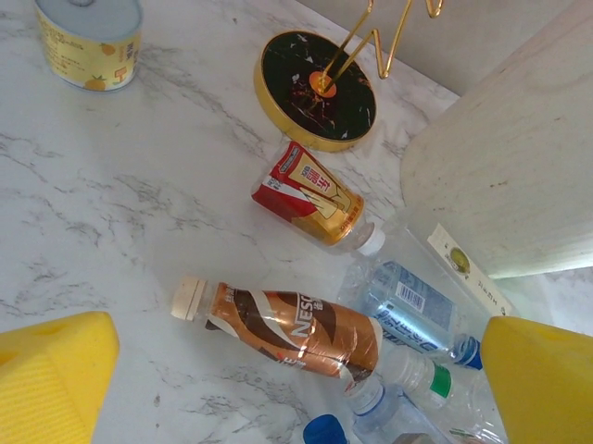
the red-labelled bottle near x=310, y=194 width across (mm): 57
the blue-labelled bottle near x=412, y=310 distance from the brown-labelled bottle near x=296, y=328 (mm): 113
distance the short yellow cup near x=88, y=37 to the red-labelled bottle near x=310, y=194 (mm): 208
